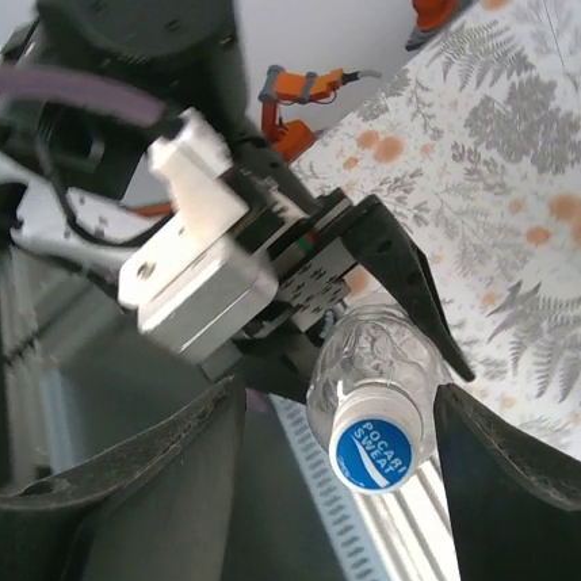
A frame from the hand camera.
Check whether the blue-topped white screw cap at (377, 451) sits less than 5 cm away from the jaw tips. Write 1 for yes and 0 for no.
1
